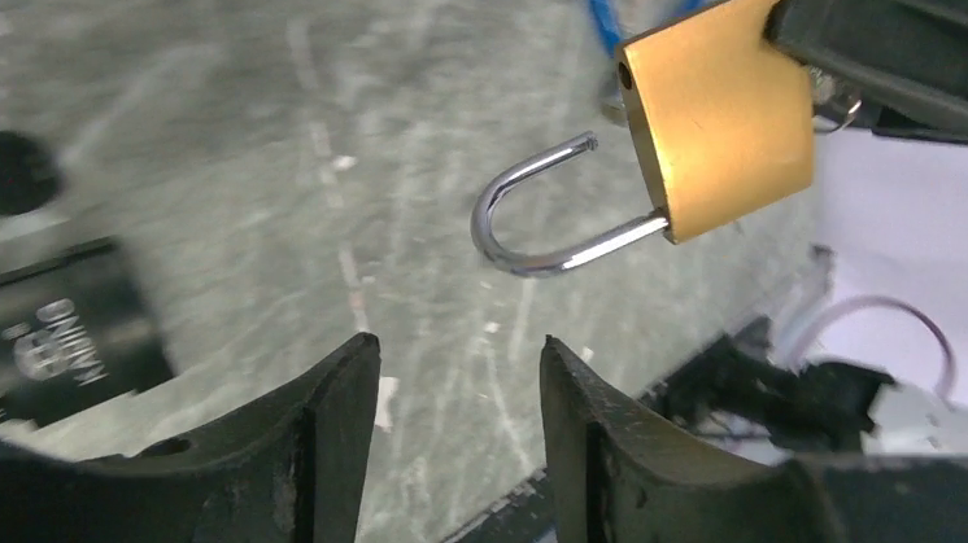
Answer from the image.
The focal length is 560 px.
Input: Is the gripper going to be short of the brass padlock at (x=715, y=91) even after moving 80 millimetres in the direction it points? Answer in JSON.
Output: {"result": false}
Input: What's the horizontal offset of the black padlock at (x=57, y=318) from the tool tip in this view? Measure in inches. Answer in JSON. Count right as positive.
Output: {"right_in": -5.3}
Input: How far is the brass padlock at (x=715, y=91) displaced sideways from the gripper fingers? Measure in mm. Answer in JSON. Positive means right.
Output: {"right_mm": 74}
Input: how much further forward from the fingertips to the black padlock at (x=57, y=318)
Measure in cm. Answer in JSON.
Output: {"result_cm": 2.4}
